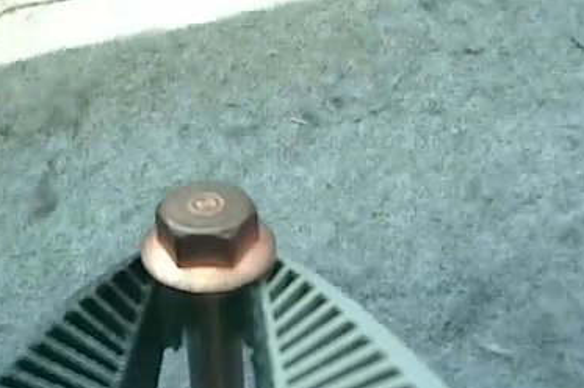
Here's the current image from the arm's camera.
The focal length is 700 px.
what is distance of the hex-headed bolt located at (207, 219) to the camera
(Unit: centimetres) Approx. 10.4 cm
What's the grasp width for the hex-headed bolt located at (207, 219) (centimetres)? Approx. 1.5 cm
